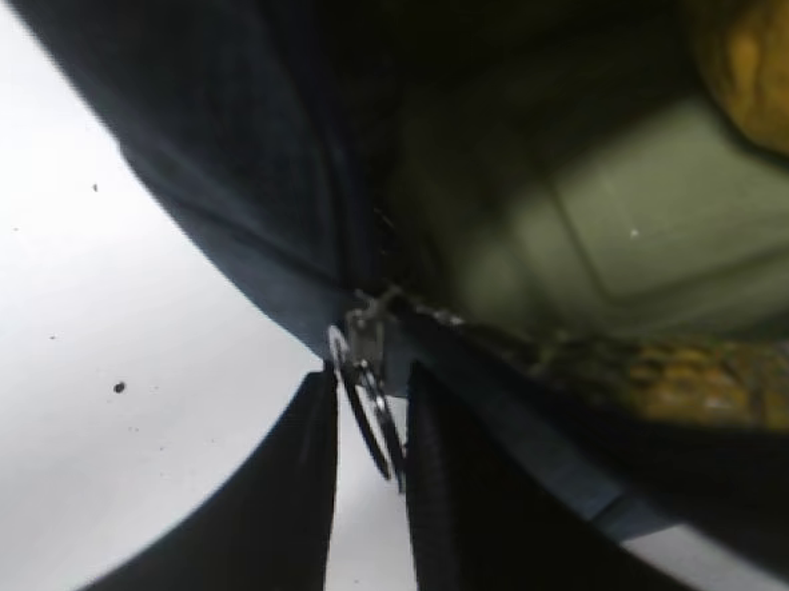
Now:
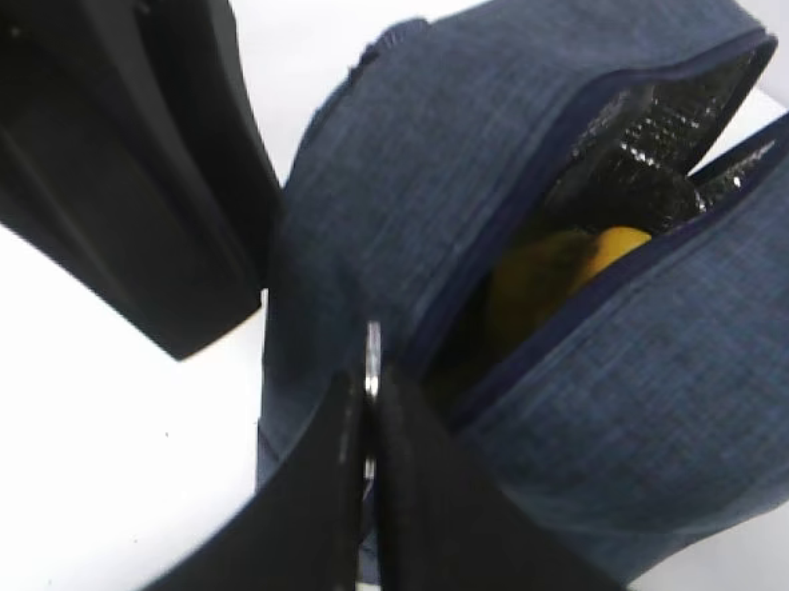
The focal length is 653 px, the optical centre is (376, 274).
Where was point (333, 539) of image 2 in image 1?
on the gripper
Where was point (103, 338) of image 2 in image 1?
out of view
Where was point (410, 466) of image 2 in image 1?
on the gripper
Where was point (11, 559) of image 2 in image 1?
out of view
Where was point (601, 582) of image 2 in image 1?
on the gripper
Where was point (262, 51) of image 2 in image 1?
out of view
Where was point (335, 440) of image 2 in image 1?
on the gripper
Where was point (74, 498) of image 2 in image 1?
out of view
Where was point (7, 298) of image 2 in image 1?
out of view
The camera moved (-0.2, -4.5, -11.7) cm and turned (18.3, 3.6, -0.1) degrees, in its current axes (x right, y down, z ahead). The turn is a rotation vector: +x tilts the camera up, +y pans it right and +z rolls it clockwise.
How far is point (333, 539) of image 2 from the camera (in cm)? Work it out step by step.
Same point in image 1: it moves with the camera, so can't triangulate
Depth ≈ 6.9 cm
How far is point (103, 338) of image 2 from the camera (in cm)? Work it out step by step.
Same point in image 1: out of view, so can't triangulate
Depth ≈ 34.9 cm
